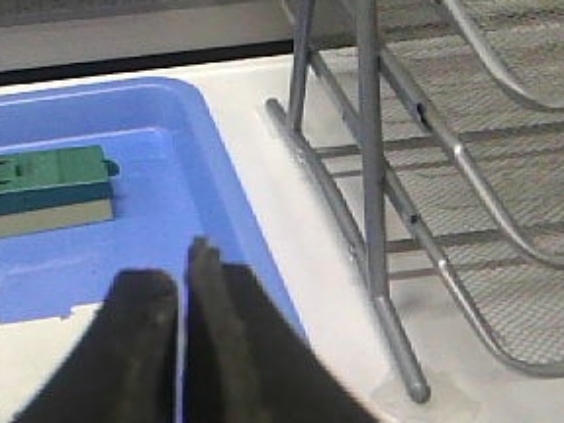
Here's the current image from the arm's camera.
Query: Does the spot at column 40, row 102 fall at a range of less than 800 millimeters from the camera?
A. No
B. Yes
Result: B
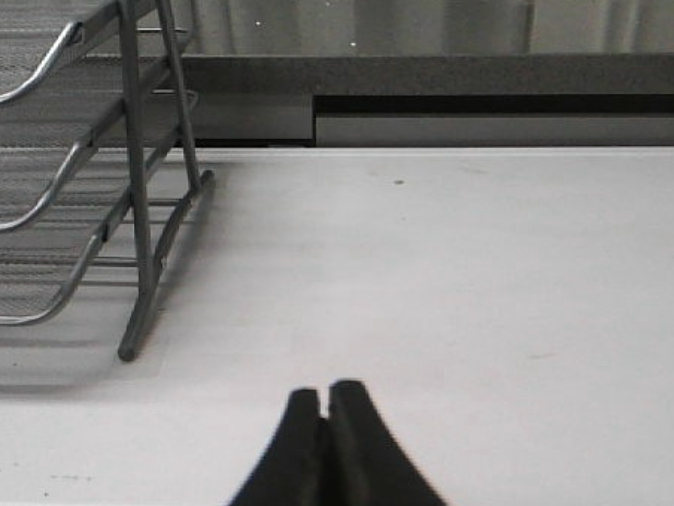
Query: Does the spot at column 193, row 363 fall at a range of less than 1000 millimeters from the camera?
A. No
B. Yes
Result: B
